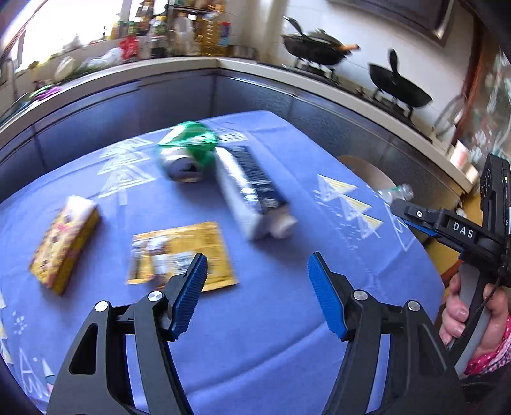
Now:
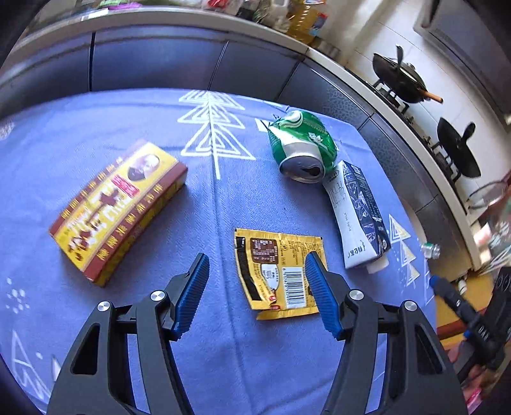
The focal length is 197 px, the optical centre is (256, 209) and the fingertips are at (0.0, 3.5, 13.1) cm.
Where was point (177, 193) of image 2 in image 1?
[98, 223]
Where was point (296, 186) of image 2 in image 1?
[189, 186]
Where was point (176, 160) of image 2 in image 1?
[91, 202]
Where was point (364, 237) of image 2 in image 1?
[243, 204]
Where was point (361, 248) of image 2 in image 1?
[247, 215]
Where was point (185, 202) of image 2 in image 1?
[103, 228]
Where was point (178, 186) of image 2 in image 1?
[96, 219]
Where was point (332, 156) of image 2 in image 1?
[207, 149]
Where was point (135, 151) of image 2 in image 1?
[66, 205]
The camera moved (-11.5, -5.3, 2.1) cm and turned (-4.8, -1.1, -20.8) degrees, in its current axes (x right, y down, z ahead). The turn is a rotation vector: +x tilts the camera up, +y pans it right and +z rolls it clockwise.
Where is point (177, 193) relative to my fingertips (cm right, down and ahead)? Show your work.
In image 1: (98, 223)
Lens distortion: too large to triangulate
Depth ≈ 17.0 cm
Right of the camera ≈ -7.2 cm
Down from the camera ≈ -1.5 cm
Offset = (right, down, depth) - fingertips = (-7.2, -1.5, 17.0) - (0.0, 3.5, 13.1) = (-7.2, -5.0, 3.9) cm
Between the fingers? no
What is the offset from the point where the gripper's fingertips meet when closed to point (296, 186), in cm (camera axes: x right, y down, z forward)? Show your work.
In image 1: (189, 186)
Lens distortion: small
Corrected for the turn = (189, 186) rotated by (4.8, 1.1, 20.8) degrees = (208, 148)
Shift in x = 208 - 296 = -88 px
Pixels from centre = 208 - 256 = -48 px
Depth = (focal length × move right - pixels from centre × move ahead) / shift = (197 × (-11.5) - (-48) × 2.1) / (-88) = (-2265.5 - (-100.8)) / (-88) = -2164.7 / (-88) = 24.6 cm
Right of the camera = (x - centre x) × depth / focal length = (296 - 256) × 24.6 / 197 = 5.0 cm
Down from the camera = (y - centre y) × depth / focal length = (186 - 209) × 24.6 / 197 = -2.9 cm
Offset = (right, down, depth) - fingertips = (5.0, -2.9, 24.6) - (0.0, 3.5, 13.1) = (5.0, -6.4, 11.5) cm
Between the fingers? no
